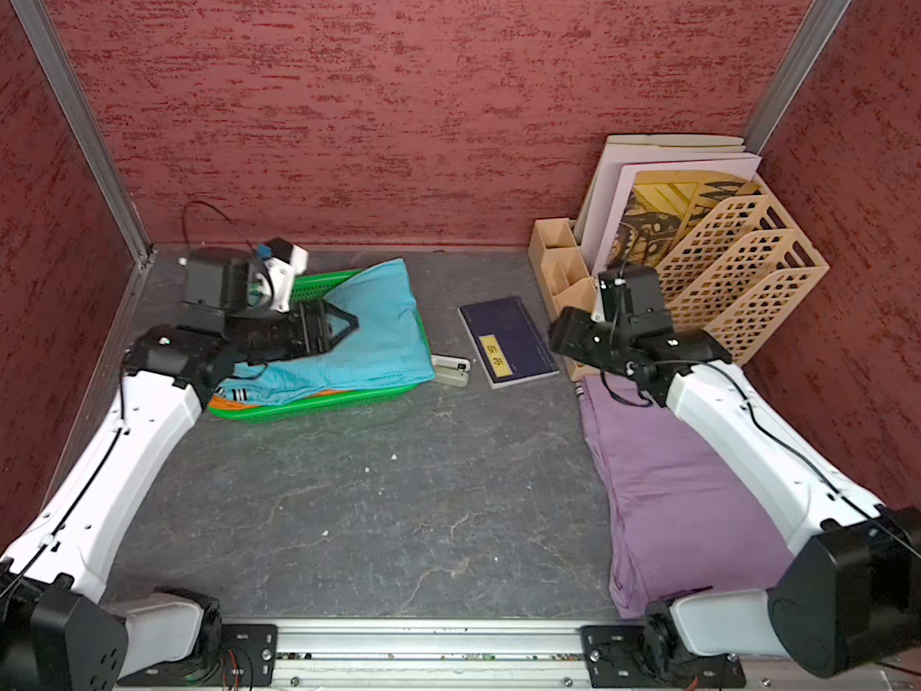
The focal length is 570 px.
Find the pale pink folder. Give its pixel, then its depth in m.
(626, 157), 0.994 m
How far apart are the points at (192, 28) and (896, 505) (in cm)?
121.3
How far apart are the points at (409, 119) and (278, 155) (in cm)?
26.0
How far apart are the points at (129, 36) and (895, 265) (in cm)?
116.0
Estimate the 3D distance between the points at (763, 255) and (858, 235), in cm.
12.8
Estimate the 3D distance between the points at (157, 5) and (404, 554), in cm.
90.4
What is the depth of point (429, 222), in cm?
122.0
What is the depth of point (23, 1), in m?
0.847
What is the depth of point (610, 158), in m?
0.977
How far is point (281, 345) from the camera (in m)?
0.655
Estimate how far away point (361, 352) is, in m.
0.903
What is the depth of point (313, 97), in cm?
99.3
